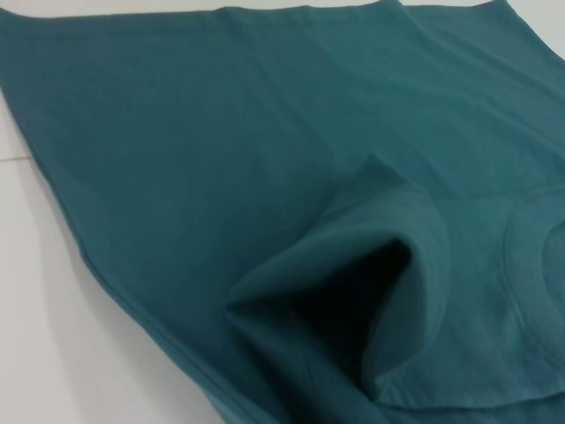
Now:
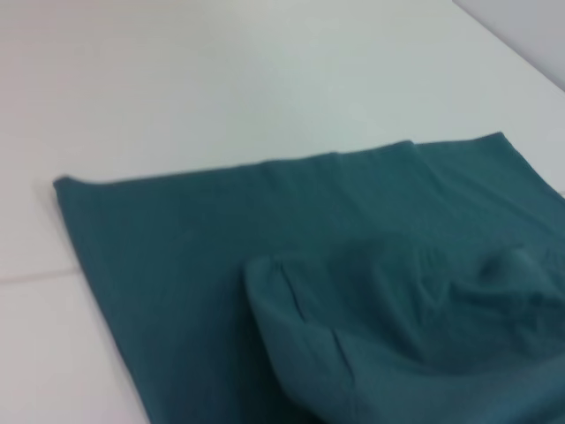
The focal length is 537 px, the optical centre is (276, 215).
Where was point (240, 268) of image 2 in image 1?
[224, 166]
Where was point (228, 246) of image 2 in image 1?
[210, 142]
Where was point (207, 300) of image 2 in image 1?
[181, 199]
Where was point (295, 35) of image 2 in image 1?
out of view
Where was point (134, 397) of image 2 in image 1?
[85, 302]
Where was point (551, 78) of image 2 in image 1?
out of view
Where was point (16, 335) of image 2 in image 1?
out of view
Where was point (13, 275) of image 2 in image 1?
out of view
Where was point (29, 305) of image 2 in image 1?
out of view
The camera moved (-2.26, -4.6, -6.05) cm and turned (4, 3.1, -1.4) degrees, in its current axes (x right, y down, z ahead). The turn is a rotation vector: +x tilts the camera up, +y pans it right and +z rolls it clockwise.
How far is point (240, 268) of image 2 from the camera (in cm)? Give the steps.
In image 1: (224, 166)
Lens distortion: small
With the camera's turn undone = (224, 166) rotated by (-4, -3.1, 1.4) degrees = (196, 202)
Shift in y = 202 − 268 = -66 px
Pixels from centre = 202 − 215 = -13 px
Depth = (focal length × move down − pixels from centre × move ahead) ÷ shift = (537 × (-4.6) − (-13) × (-6.05)) ÷ (-66) = (-2470.2 − 78.65) ÷ (-66) = -2548.85 ÷ (-66) = 38.6 cm
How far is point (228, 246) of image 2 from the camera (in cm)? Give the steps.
In image 1: (210, 142)
Lens distortion: small
With the camera's turn undone = (210, 142) rotated by (-4, -3.1, 1.4) degrees = (182, 178)
Shift in y = 178 − 246 = -68 px
Pixels from centre = 178 − 215 = -37 px
Depth = (focal length × move down − pixels from centre × move ahead) ÷ shift = (537 × (-4.6) − (-37) × (-6.05)) ÷ (-68) = (-2470.2 − 223.85) ÷ (-68) = -2694.05 ÷ (-68) = 39.6 cm
